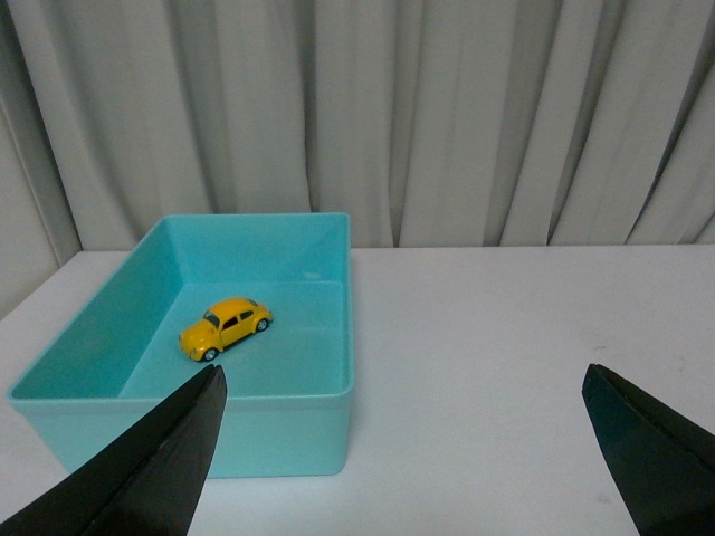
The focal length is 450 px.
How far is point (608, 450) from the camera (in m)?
0.09
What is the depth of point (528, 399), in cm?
43.4
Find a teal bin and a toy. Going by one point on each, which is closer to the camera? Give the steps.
Teal bin: at (93, 384), depth ~ 39.8 cm
Toy: at (235, 318), depth ~ 46.4 cm
Depths: 39.8 < 46.4
Closer to the camera: teal bin
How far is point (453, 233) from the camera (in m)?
0.66
